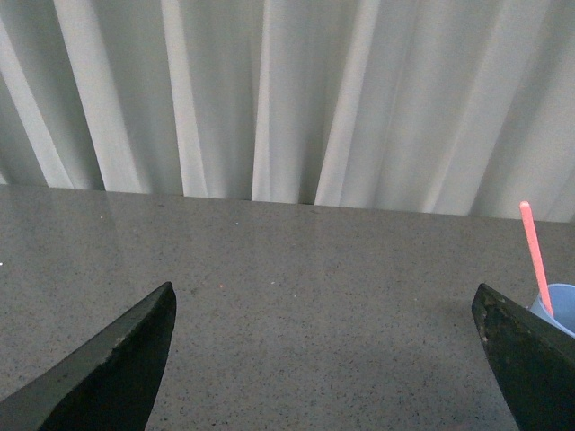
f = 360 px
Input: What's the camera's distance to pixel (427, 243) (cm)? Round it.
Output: 59 centimetres
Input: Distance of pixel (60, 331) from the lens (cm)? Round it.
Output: 41 centimetres
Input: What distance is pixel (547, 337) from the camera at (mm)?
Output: 76 millimetres
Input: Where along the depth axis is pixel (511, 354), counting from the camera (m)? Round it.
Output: 0.08 metres
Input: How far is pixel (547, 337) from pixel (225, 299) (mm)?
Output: 421 millimetres
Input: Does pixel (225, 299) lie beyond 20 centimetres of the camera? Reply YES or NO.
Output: YES
